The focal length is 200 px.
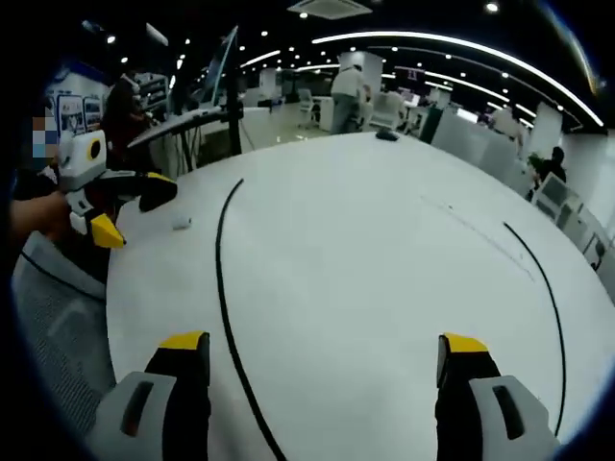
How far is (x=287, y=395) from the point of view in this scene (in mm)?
134

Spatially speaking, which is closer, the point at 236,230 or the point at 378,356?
the point at 378,356

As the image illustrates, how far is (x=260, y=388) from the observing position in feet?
0.448

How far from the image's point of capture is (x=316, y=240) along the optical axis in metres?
0.281

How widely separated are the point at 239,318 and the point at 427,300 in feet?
0.698

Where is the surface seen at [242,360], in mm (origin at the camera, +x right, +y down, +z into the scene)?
(-65, 112, 154)

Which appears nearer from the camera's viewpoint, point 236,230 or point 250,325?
point 250,325

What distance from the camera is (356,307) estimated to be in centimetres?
20.5

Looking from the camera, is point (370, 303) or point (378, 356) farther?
point (370, 303)

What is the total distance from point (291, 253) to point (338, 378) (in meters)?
0.162

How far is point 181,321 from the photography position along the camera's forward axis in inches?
6.84

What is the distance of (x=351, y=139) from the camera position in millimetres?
739

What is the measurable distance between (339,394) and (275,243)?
20.1 centimetres

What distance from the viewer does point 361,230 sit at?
30.3 cm

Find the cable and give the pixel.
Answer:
(219,260)

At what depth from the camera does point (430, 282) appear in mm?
229

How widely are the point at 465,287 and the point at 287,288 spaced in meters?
0.240

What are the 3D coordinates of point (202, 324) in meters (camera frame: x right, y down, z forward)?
(-0.117, 0.089, 0.176)
